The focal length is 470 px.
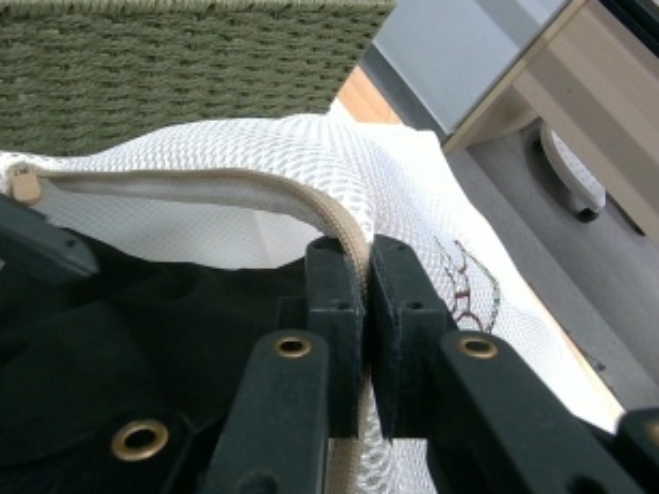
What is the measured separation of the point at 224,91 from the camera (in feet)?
1.09

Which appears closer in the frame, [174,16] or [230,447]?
[230,447]

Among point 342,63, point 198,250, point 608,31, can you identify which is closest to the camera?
point 198,250

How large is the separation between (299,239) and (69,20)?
18.8 cm

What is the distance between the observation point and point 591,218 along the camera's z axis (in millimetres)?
1728

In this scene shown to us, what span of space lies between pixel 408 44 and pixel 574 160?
0.76m

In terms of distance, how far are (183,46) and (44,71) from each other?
7.8cm

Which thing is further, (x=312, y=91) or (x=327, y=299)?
(x=312, y=91)

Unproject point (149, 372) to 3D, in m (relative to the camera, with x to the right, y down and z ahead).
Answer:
(-0.069, 0.048, 0.176)

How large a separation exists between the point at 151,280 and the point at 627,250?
6.407ft

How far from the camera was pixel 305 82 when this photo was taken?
38.1 cm

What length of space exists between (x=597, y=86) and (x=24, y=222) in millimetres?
1392

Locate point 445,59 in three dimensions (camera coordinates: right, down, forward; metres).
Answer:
(0.360, -0.586, 1.455)

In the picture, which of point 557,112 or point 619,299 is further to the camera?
point 619,299

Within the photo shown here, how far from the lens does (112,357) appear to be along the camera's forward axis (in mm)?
177

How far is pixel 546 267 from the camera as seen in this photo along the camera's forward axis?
1502mm

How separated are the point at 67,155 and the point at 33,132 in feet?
0.10

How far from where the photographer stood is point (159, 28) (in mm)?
254

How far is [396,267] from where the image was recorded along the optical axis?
0.304 ft

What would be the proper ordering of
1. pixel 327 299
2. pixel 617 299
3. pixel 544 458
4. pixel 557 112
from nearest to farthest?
1. pixel 544 458
2. pixel 327 299
3. pixel 557 112
4. pixel 617 299

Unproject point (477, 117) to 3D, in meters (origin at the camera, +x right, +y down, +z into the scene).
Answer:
(0.460, -0.405, 1.461)

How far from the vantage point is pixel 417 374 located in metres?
0.08

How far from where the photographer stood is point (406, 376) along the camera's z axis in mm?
78
